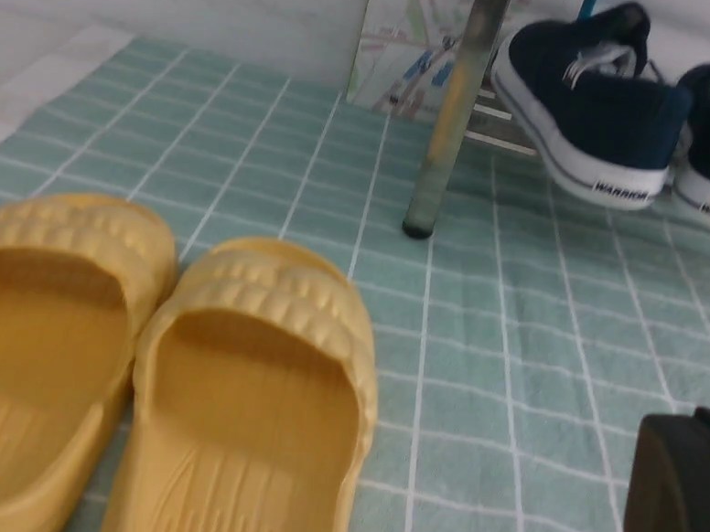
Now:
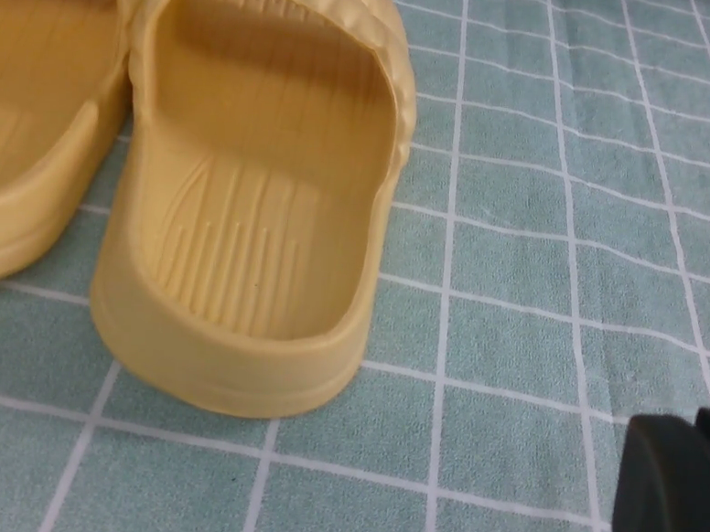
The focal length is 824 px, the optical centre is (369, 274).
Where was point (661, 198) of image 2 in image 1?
[602, 471]
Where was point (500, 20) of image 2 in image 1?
[458, 300]
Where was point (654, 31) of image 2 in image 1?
[594, 306]
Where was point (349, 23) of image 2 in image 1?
[320, 340]
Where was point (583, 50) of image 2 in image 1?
[530, 327]
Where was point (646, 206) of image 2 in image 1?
[588, 478]
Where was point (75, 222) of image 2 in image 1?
[77, 511]
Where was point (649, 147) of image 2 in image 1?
[589, 420]
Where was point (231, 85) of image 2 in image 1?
[219, 376]
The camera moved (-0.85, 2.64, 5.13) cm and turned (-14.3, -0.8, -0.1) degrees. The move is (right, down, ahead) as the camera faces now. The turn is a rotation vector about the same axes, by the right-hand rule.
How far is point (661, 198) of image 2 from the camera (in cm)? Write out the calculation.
Same point in image 1: (602, 471)
Lens distortion: small
Without the rotation = (602, 471) rotated by (14.3, 0.8, 0.1) degrees = (608, 262)
Parallax in y = 262 - 198 = 64 px
Pixels from centre = 262 - 274 = -12 px
Depth = (focal length * move down - pixels from centre * move ahead) / parallax = (824 * 2.64 - (-12) * 5.13) / 64 = (2175.36 - (-61.56)) / 64 = 2236.92 / 64 = 35.0 cm
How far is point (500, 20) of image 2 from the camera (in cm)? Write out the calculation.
Same point in image 1: (458, 300)
Lens distortion: small
Without the rotation = (458, 300) rotated by (14.3, 0.8, 0.1) degrees = (472, 91)
Parallax in y = 91 - 20 = 71 px
Pixels from centre = 91 - 274 = -183 px
Depth = (focal length * move down - pixels from centre * move ahead) / parallax = (824 * 2.64 - (-183) * 5.13) / 71 = (2175.36 - (-938.79)) / 71 = 3114.15 / 71 = 43.9 cm
